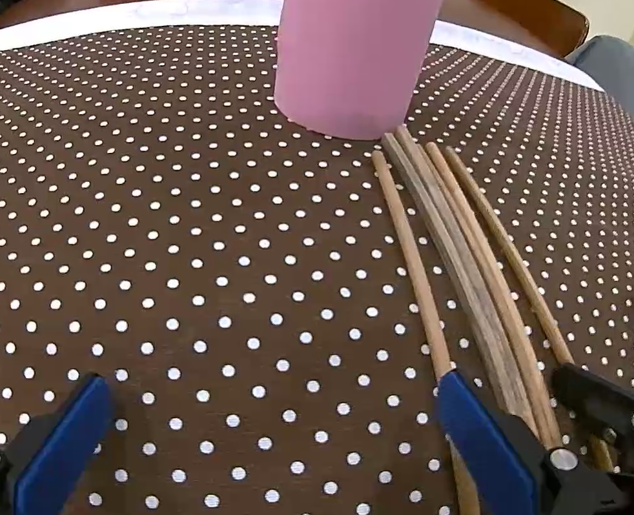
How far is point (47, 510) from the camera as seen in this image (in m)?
0.057

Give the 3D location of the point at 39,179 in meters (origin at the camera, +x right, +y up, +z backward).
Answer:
(-0.131, 0.039, -0.154)

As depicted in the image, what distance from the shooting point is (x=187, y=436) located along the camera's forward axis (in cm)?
10.4

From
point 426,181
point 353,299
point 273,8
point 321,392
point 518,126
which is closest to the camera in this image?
point 321,392

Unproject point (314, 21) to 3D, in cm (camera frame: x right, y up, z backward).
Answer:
(0.2, 11.1, -16.4)

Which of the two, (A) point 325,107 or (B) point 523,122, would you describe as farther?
(B) point 523,122

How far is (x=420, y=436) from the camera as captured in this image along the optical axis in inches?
4.60

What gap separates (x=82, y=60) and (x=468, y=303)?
0.966 feet

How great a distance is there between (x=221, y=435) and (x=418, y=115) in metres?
0.217

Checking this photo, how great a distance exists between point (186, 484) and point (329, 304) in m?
0.077

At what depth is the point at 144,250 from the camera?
140 mm

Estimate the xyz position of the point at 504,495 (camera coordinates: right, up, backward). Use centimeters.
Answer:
(4.4, -5.2, -7.0)

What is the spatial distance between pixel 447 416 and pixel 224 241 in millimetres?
101

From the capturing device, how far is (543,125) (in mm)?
278

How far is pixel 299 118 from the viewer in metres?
0.207

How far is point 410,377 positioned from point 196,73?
218 millimetres

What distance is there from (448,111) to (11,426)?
28.9 cm

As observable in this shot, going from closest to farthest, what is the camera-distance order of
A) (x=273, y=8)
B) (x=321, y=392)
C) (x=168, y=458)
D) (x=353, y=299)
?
(x=168, y=458) < (x=321, y=392) < (x=353, y=299) < (x=273, y=8)

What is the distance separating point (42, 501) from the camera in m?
0.056

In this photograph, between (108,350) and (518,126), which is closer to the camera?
(108,350)

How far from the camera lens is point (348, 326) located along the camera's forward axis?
13.7 centimetres

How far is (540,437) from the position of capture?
119 millimetres

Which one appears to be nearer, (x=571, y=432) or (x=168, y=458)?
(x=168, y=458)
